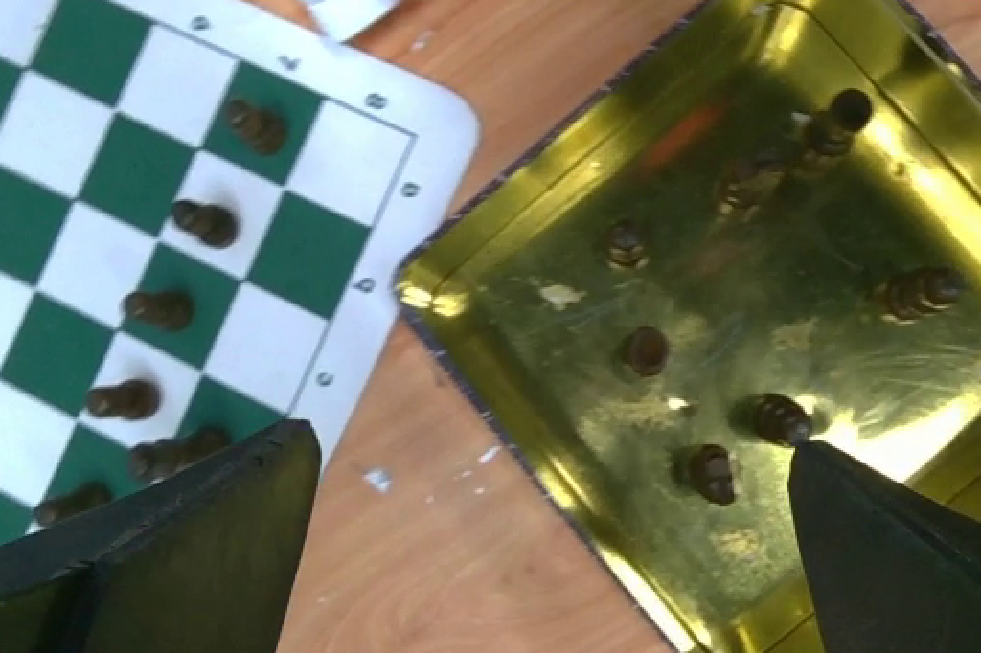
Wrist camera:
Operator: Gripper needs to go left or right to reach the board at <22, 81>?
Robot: Left, judging by the image.
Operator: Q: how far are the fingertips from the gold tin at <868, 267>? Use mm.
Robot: About 176 mm from the gold tin at <868, 267>.
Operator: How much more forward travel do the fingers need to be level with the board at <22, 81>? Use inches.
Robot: Approx. 7.6 in.
